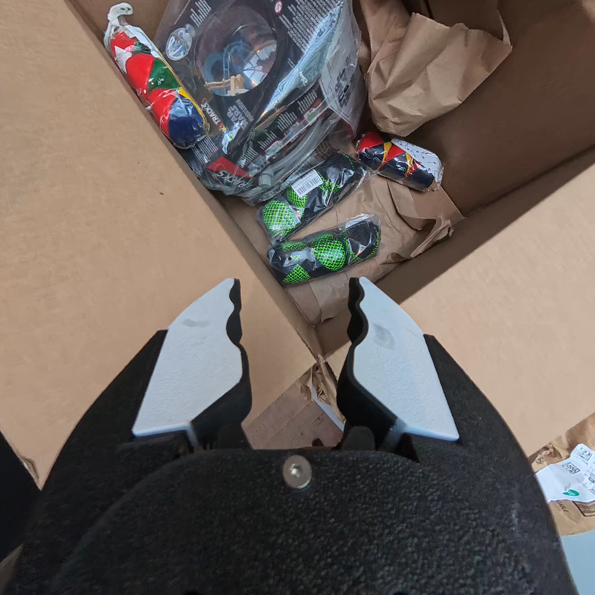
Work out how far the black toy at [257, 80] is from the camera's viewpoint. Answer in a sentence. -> From where the picture was taken, the black toy at [257, 80] is about 0.296 m away.
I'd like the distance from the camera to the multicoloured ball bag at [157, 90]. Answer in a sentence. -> Measured from the camera, the multicoloured ball bag at [157, 90] is 0.278 m away.
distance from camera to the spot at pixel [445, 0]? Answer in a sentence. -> The picture puts the spot at pixel [445, 0] at a depth of 0.282 m.
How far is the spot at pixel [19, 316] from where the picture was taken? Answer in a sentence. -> The range from the camera to the spot at pixel [19, 316] is 0.148 m.
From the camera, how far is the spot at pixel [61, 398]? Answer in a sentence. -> The camera's distance to the spot at pixel [61, 398] comes out to 0.144 m.
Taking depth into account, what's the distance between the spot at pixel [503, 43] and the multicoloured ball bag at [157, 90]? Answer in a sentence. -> The segment joining the spot at pixel [503, 43] and the multicoloured ball bag at [157, 90] has a length of 0.377 m.
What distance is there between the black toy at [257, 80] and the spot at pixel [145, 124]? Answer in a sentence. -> In the real scene, the black toy at [257, 80] and the spot at pixel [145, 124] are separated by 0.155 m, point to point.
